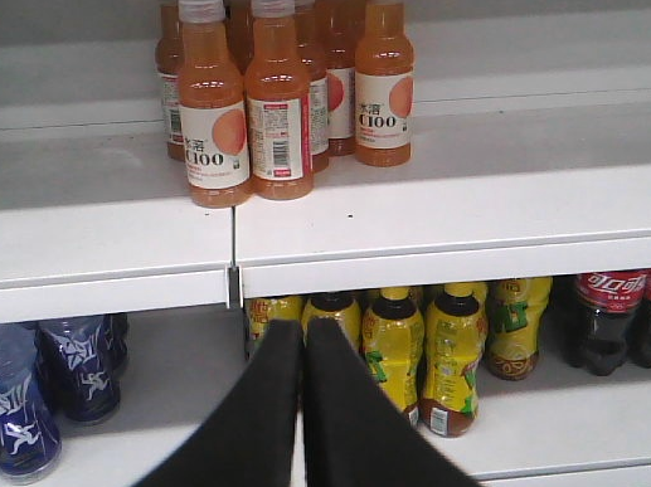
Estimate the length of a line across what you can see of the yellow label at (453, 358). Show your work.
Real size ~ 5.3 cm
Opposite edges: (427, 356), (477, 361)
Size in the image = sqrt((477 - 427)**2 + (361 - 356)**2) = 50 px
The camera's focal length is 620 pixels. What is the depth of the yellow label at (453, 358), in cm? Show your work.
Distance = focal length * real size / size in the image = 620 * 5.3 / 50 = 65.7 cm
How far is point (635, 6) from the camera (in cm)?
81.3
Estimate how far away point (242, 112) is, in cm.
59.5
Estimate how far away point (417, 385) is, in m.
0.726
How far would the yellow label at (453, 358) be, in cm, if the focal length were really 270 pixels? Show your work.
Distance = focal length * real size / size in the image = 270 * 5.3 / 50 = 28.6 cm
